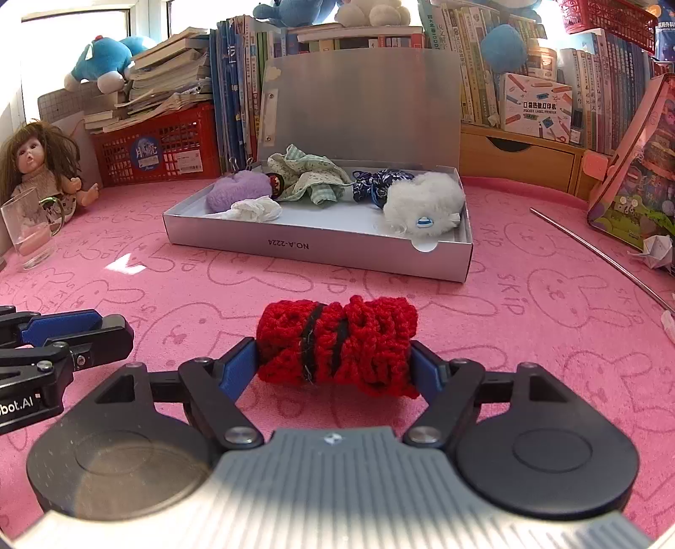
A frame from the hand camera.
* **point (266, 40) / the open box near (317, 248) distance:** 16.4 inches
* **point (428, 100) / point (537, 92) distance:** 7.1 inches
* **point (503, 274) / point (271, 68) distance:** 18.1 inches
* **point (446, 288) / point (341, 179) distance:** 8.1 inches
